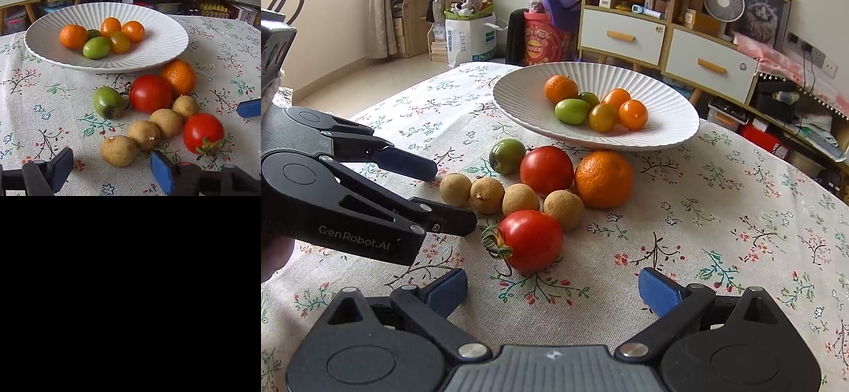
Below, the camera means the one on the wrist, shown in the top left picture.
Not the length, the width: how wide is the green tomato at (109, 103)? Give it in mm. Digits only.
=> 33
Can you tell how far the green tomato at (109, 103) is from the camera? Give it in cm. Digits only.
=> 18.0
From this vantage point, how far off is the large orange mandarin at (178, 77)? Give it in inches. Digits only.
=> 7.6
